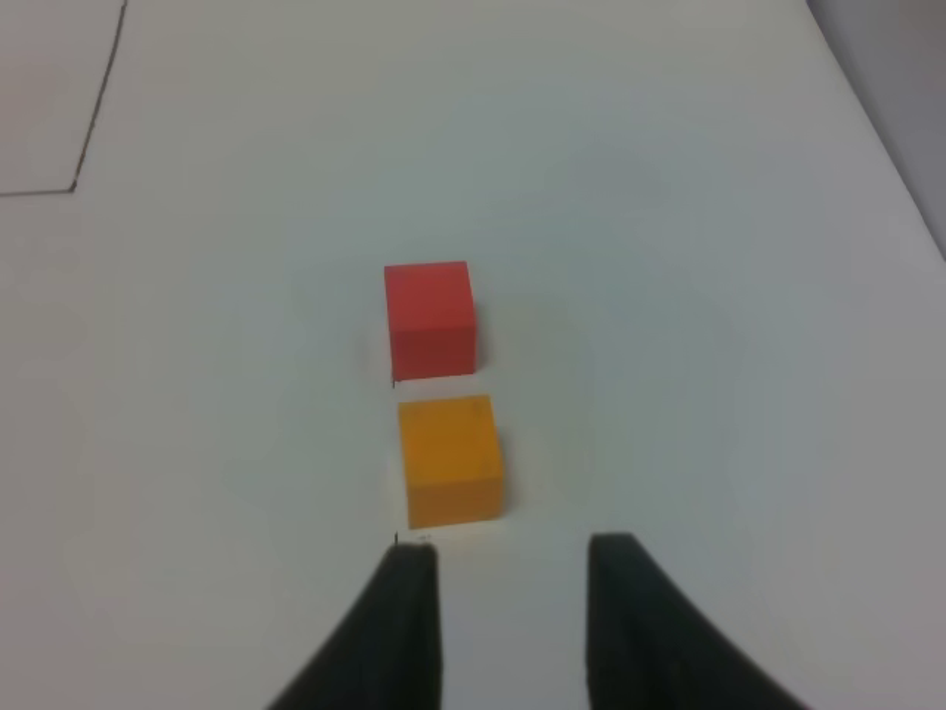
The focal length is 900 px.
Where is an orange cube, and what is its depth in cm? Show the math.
Pixel: (451, 460)
Edges: (446, 398), (459, 523)
Size in the image = √((459 - 446)² + (523 - 398)²) = 126 px
Actual size ≈ 5.3 cm
Distance = focal length · actual size / size in the image = 900 · 5.3 / 126 = 37.9 cm
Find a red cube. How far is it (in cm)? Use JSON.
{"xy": [430, 314], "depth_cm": 40.4}
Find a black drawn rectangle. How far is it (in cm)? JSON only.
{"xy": [82, 148], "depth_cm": 52.4}
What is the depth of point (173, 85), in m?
0.57
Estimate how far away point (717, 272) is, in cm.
48.9
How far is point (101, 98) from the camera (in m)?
0.55
